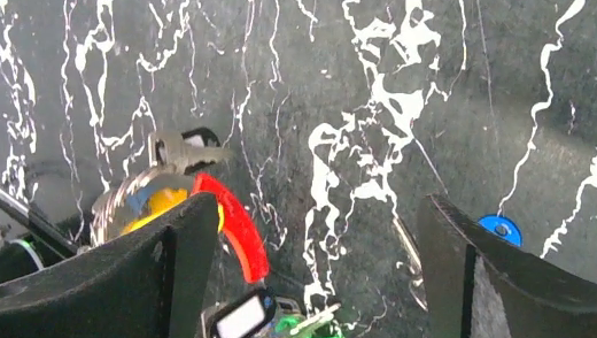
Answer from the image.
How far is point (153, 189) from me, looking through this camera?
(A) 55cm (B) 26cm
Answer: B
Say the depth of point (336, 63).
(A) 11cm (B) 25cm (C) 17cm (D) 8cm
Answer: B
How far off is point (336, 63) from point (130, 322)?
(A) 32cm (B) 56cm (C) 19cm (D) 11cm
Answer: C
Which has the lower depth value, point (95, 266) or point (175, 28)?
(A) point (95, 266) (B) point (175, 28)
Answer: A
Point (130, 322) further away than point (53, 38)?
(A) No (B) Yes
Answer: A
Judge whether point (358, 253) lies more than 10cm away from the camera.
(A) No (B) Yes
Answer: B
